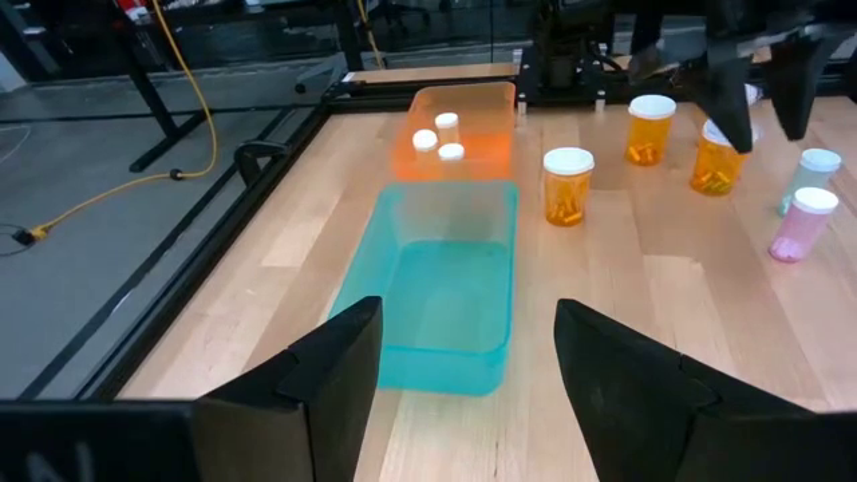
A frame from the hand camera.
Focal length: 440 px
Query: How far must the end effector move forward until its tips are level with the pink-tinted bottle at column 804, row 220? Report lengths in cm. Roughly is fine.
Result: Approximately 23 cm
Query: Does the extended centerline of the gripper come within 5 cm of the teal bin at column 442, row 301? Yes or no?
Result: No
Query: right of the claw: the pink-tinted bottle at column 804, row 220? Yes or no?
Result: Yes
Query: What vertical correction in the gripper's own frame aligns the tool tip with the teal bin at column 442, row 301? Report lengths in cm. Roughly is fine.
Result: 12 cm down
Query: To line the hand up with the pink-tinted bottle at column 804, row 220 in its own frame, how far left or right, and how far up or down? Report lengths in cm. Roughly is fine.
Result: 28 cm to the right, 4 cm down
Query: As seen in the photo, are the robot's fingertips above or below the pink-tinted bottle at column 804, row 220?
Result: Below
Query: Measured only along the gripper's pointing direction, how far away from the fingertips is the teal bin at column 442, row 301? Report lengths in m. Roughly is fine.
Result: Approximately 0.25 m
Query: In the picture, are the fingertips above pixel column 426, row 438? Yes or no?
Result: Yes
